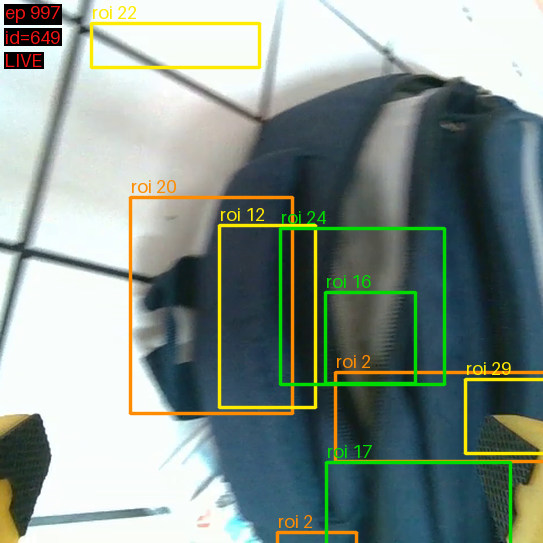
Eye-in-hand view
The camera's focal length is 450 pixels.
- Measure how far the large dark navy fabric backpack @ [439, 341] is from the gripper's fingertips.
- 10.7 centimeters.
